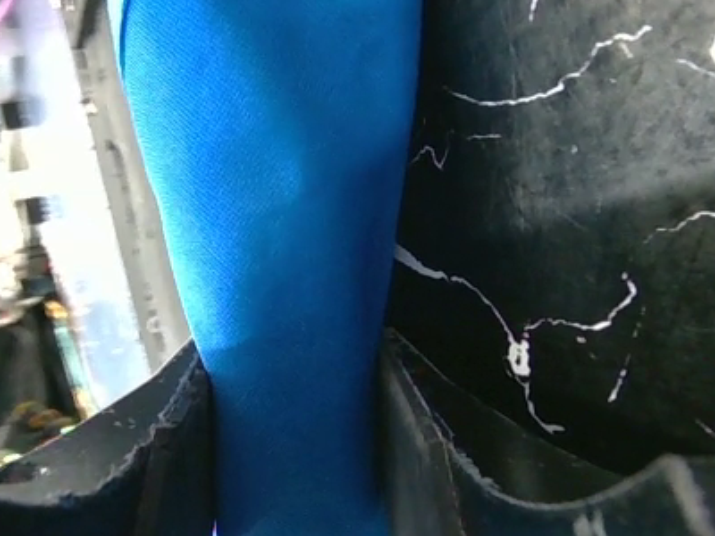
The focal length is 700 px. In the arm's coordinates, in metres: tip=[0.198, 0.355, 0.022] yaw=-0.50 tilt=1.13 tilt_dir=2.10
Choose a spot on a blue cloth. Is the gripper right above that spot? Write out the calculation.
Blue cloth: at (286, 168)
Going straight down, the gripper lands at: (366, 320)
Gap right in the image ≈ 0.021 m (measured in the arm's xy plane; from this camera angle, the point appears left of the landing spot)
Gap up in the image ≈ 0.043 m
Image right, in the arm's axes = (cos(yaw), sin(yaw)) = (cos(-0.50), sin(-0.50)) = (0.878, -0.479)
Image up, in the arm's axes = (-sin(yaw), cos(yaw)) = (0.479, 0.878)
Move = gap right * image right + gap up * image up = 0.021 * (0.878, -0.479) + 0.043 * (0.479, 0.878) = (0.039, 0.028) m
New position = tip + move = (0.198, 0.355) + (0.039, 0.028) = (0.237, 0.383) m
Length of the move = sqrt(0.039^2 + 0.028^2) = 0.048 m
Lined up (within 0.02 m)? 0.048 >= 0.02, so no
